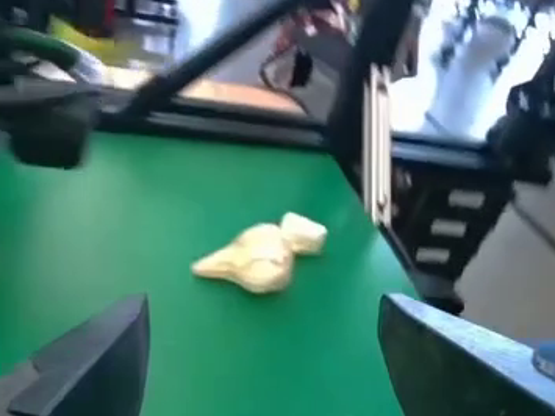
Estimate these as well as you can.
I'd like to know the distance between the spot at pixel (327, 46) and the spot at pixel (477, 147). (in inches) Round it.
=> roughly 80 inches
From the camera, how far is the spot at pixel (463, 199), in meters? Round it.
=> roughly 0.62 meters
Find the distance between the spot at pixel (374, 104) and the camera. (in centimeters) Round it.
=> roughly 51 centimeters
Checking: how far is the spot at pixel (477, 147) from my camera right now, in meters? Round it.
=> roughly 0.65 meters
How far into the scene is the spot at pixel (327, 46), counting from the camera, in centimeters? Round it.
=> roughly 256 centimeters
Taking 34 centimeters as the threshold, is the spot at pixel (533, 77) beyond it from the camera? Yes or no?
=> yes
